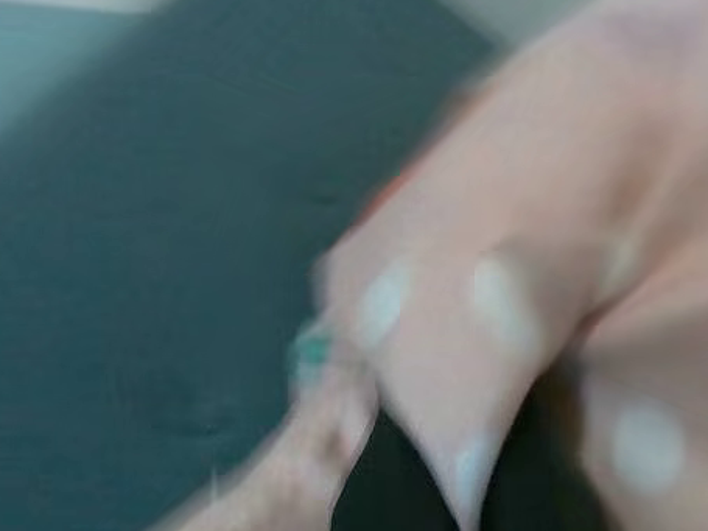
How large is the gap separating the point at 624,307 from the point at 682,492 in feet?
0.079

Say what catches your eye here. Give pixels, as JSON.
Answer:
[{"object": "pillow", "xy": [556, 299]}]

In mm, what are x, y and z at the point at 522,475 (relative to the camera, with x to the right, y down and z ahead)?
(18, 22, 66)

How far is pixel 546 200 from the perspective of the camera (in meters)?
0.086

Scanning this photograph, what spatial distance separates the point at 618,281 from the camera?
0.082 meters

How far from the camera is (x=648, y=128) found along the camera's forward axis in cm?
8.9

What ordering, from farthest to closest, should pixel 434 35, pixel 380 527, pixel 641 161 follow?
pixel 434 35 → pixel 641 161 → pixel 380 527

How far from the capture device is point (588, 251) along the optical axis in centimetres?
8.0

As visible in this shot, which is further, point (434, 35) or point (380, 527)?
point (434, 35)

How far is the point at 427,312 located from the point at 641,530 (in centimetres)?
3.6

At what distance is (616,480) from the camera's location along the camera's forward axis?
7.6cm

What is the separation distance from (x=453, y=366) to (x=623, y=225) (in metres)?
0.032

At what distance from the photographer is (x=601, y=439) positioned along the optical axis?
0.258ft

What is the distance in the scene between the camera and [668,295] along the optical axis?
0.274 feet

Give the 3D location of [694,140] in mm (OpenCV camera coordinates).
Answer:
(48, -18, 85)

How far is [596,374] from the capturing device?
3.23 inches

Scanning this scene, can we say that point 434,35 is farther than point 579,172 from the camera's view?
Yes
